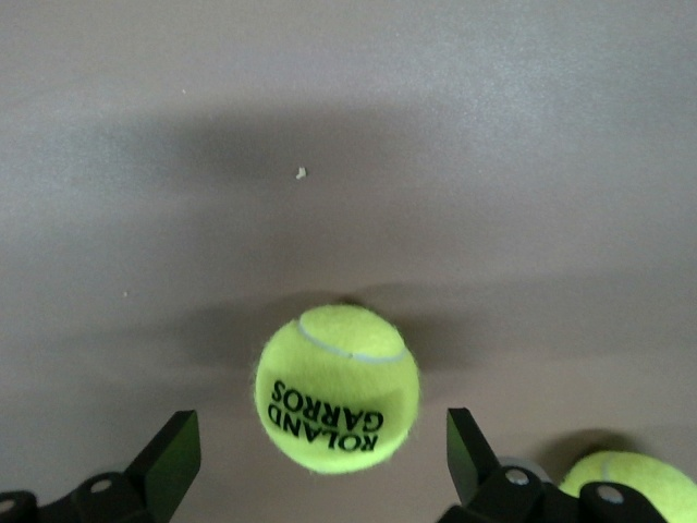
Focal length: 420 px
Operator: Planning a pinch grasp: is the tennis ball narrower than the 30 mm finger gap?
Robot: no
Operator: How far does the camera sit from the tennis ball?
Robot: about 151 mm
